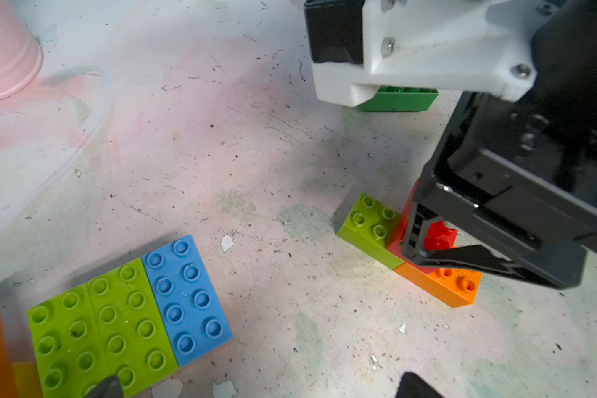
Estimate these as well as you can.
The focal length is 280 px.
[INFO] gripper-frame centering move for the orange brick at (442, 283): right by 4.8 inches / down by 1.3 inches
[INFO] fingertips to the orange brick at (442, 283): 6.0 inches
